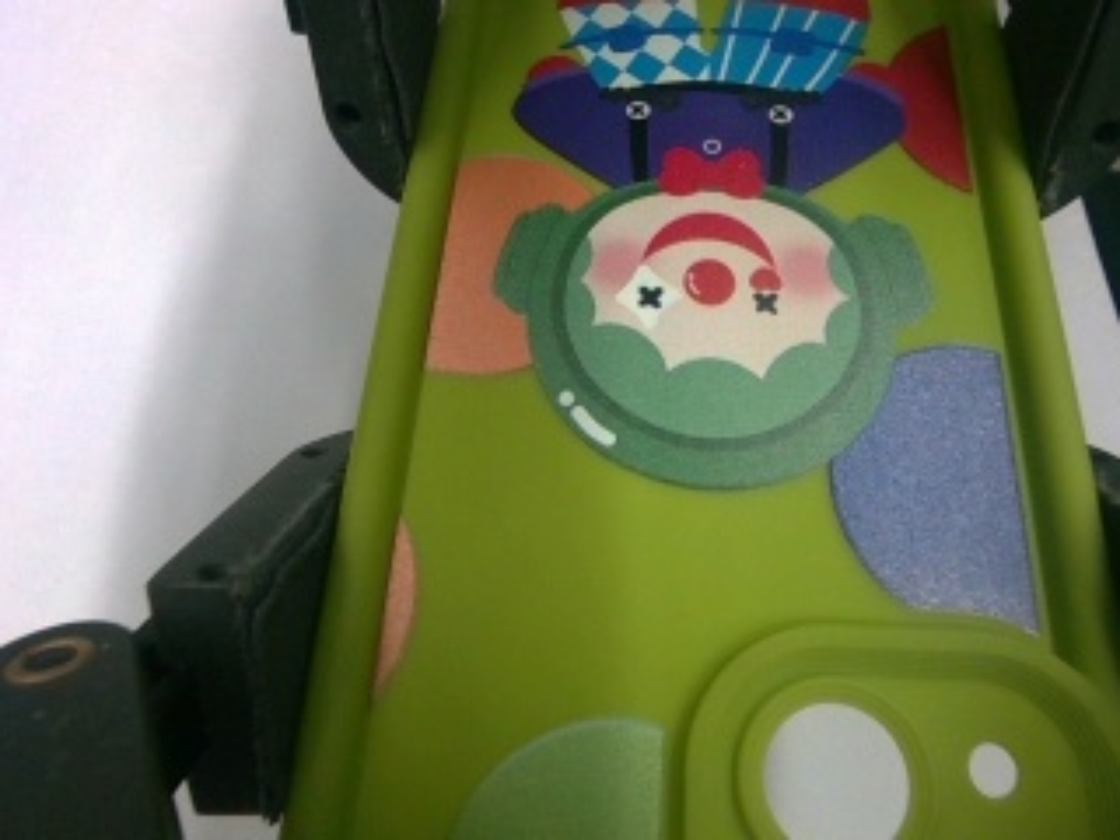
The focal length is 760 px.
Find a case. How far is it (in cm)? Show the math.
Pixel: (705, 523)
Opposite edges: (358, 420), (1079, 420)
Apparent span = 1079 − 358 = 721 px
Real span ≈ 6.9 cm
Distance from the camera = focal length × real span ÷ apparent span = 760 × 6.9 ÷ 721 = 7.3 cm
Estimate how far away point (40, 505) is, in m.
0.165
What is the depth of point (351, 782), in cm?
6.2
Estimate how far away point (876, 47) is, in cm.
9.3
